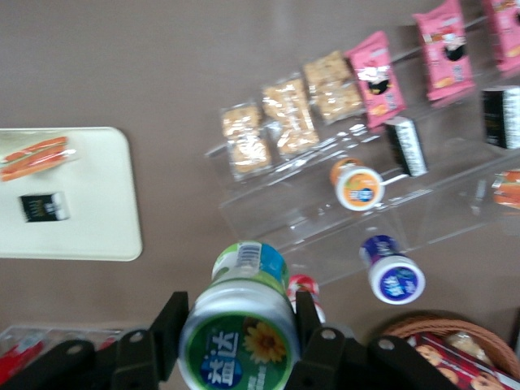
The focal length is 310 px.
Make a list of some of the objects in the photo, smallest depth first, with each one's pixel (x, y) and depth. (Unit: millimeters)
1. black white small box: [500, 104], 381 mm
2. orange white gum bottle: [358, 187], 390 mm
3. black white small box: [401, 132], 392 mm
4. pink snack packet: [443, 40], 428 mm
5. pink snack packet: [370, 60], 445 mm
6. packaged beige cracker: [333, 91], 482 mm
7. packaged beige cracker: [286, 102], 493 mm
8. packaged beige cracker: [248, 149], 510 mm
9. orange sandwich package: [23, 153], 516 mm
10. red cookie box: [465, 371], 550 mm
11. brown wicker basket: [504, 359], 572 mm
12. clear acrylic display stand: [293, 208], 577 mm
13. black white small box: [39, 207], 591 mm
14. white tray: [97, 187], 601 mm

